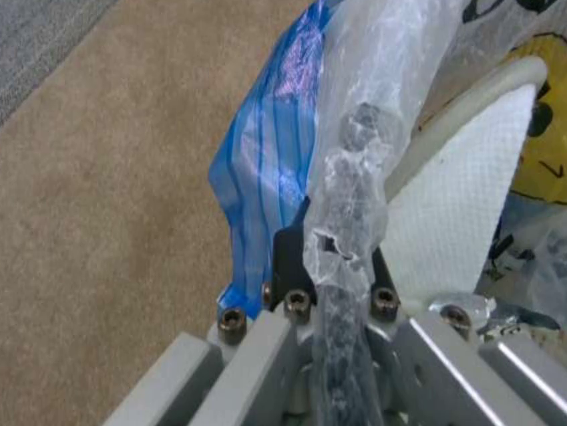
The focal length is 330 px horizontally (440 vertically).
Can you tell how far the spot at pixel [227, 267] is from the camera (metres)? 0.42 metres
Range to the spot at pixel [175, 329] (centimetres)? 38 centimetres
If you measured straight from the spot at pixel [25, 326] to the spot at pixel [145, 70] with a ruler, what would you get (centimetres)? 34 centimetres
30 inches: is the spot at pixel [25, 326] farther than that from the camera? no
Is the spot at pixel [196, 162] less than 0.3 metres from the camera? no
